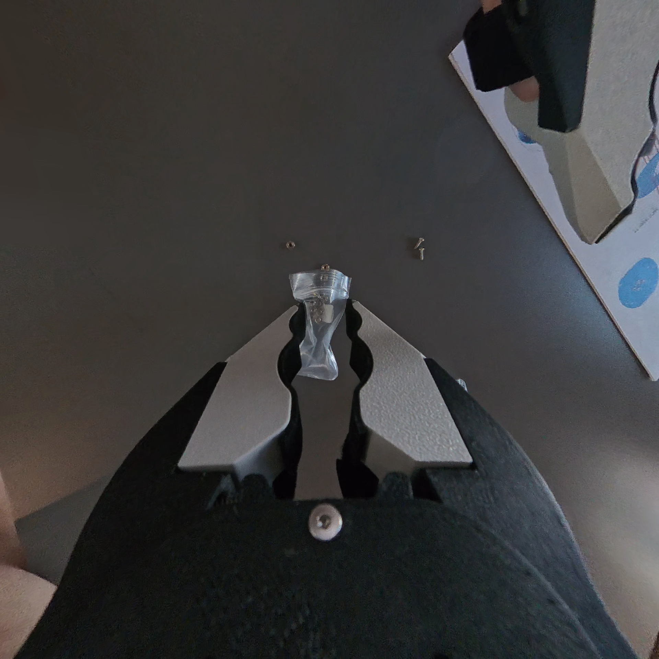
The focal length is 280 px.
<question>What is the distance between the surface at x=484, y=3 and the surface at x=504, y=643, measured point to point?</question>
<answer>Approx. 15.9 centimetres</answer>
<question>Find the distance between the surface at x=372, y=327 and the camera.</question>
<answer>Approx. 11.2 centimetres</answer>
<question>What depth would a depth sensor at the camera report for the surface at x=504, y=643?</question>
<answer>Approx. 3.8 centimetres</answer>
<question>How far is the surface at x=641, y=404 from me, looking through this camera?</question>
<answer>Approx. 23.1 centimetres</answer>
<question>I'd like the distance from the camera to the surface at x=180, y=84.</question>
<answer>Approx. 12.2 centimetres</answer>
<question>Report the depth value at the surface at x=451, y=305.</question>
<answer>Approx. 17.5 centimetres</answer>
